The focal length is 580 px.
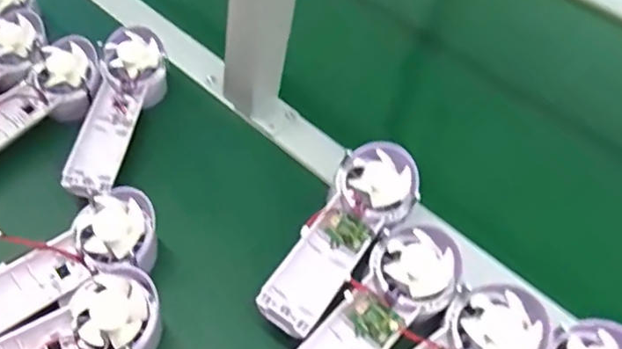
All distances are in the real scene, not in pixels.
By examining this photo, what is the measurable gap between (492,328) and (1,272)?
34.6 centimetres

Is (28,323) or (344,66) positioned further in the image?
(344,66)

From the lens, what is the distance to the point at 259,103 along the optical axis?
1.788ft

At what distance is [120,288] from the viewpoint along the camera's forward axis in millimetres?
380

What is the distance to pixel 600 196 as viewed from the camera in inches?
41.89

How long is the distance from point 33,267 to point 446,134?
2.653 feet

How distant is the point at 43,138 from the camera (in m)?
0.481

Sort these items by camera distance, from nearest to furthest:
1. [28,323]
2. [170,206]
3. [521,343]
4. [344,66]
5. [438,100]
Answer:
[28,323], [521,343], [170,206], [344,66], [438,100]

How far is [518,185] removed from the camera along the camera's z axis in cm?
109.0

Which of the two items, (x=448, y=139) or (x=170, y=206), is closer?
(x=170, y=206)

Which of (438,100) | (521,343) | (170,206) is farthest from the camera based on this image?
(438,100)

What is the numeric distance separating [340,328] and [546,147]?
752 millimetres

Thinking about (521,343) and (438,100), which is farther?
(438,100)

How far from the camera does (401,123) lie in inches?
42.38

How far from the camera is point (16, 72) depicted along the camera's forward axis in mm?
494

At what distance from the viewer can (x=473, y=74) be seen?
100.4cm

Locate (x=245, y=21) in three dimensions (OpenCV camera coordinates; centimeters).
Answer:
(-5.8, -13.2, 49.6)

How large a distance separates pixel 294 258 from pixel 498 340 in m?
0.147

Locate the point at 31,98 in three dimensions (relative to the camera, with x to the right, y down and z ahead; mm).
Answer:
(-249, -67, 486)

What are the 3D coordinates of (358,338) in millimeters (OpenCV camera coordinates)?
(31, 115, 428)

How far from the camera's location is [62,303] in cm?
39.1

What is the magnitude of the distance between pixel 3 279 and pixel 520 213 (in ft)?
3.024
